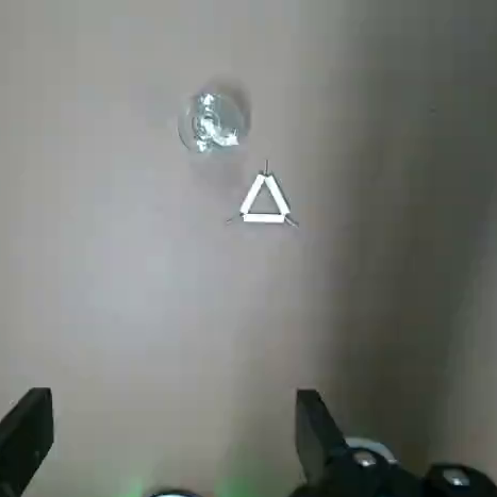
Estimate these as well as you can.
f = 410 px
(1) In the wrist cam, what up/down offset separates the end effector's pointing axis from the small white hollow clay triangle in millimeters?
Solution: Up: 111 millimetres.
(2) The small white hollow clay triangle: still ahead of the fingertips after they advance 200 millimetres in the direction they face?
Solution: Yes.
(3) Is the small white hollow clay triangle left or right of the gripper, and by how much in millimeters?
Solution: Right: 90 millimetres.
